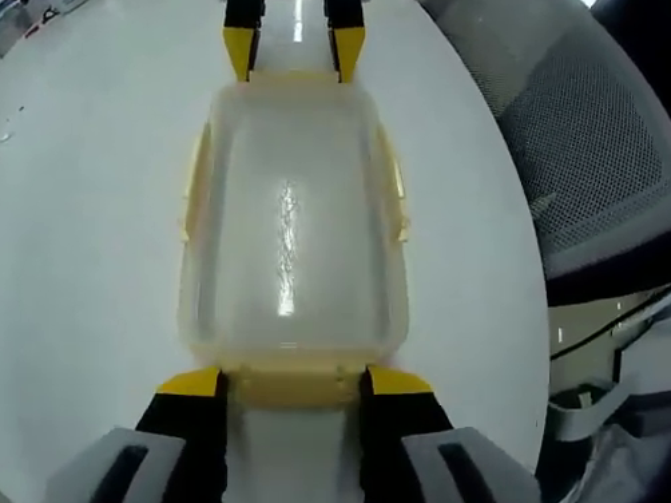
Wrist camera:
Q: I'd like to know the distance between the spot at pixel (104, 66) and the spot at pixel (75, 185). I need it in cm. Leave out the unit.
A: 19.2
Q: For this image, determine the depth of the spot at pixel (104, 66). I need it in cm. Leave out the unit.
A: 20.2
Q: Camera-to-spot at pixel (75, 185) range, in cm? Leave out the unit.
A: 15.5
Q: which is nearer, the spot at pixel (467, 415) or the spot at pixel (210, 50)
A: spot at pixel (467, 415)
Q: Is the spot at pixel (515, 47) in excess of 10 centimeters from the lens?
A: Yes
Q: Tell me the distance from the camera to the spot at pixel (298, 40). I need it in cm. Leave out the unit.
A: 22.6
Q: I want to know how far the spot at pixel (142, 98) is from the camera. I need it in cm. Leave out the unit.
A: 18.7
